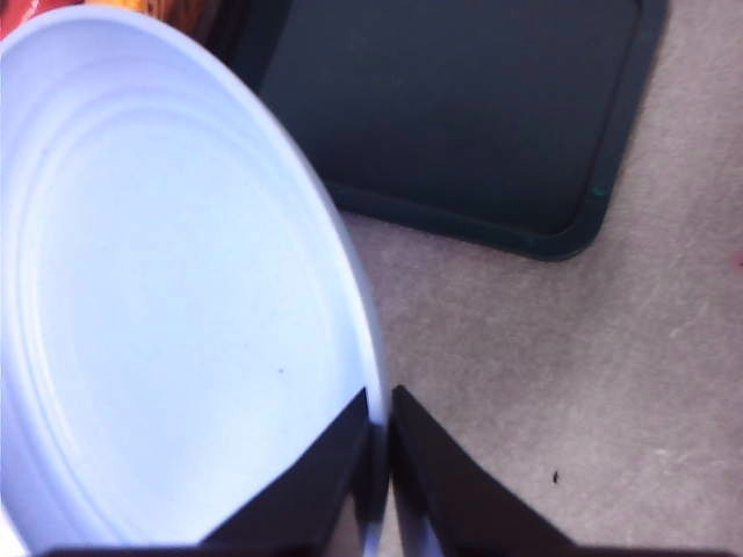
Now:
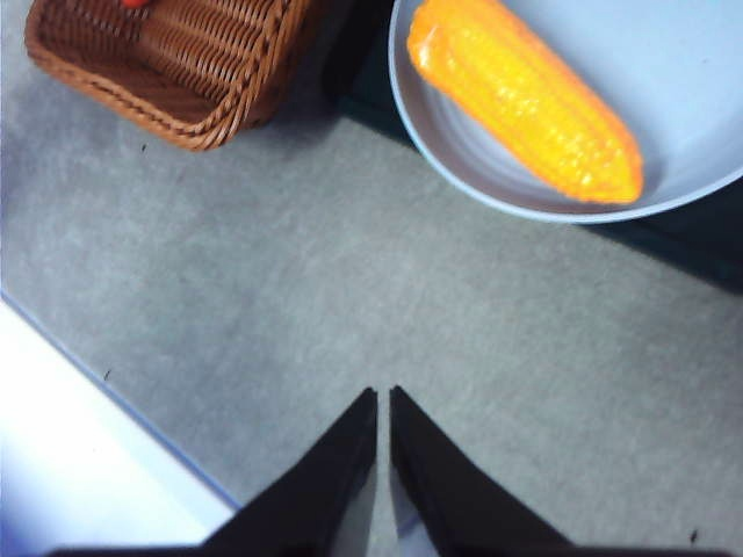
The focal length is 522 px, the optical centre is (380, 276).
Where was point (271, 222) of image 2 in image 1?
hidden
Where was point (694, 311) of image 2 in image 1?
[517, 281]
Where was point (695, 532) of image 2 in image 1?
[556, 474]
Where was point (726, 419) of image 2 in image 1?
[559, 367]
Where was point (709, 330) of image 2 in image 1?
[531, 294]
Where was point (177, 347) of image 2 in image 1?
hidden
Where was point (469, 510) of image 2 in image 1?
on the gripper
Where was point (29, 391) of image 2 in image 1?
out of view
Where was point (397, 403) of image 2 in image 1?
on the gripper
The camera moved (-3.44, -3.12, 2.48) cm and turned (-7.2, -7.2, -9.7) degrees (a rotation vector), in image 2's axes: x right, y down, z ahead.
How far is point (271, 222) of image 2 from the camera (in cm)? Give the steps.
In image 1: hidden, so can't triangulate
Depth by eye ≈ 32.4 cm
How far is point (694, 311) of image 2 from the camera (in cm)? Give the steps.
In image 1: (517, 281)
Lens distortion: small
With the camera's turn undone = (517, 281) rotated by (7.2, 7.2, 9.7) degrees = (593, 244)
Parallax in x = 593 − 694 = -101 px
Pixels from centre = 593 − 380 = 213 px
Depth = (focal length × move right − pixels from centre × move ahead) / parallax = (522 × (-3.44) − 213 × 2.48) / (-101) = (-1795.68 − 528.24) / (-101) = -2323.92 / (-101) = 23.0 cm
